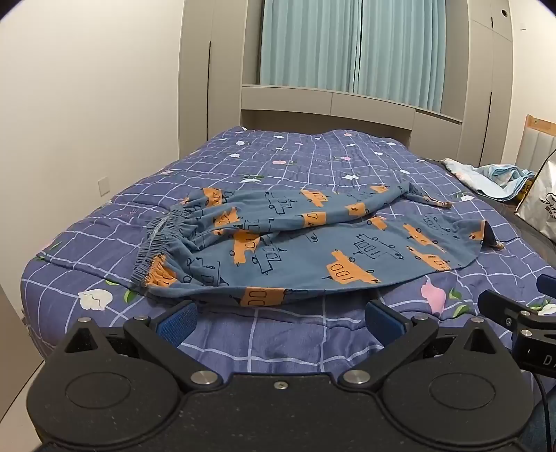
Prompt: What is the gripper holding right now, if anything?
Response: Nothing

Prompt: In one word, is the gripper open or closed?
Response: Open

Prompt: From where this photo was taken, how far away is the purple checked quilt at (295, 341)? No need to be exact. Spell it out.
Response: twenty-two centimetres

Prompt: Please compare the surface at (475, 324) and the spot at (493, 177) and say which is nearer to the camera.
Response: the surface at (475, 324)

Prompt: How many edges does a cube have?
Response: A cube has 12 edges.

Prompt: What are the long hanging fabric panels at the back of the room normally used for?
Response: Covering a window

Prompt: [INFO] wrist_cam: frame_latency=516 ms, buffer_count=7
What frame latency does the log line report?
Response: The log line reports a frame latency of 516 ms.

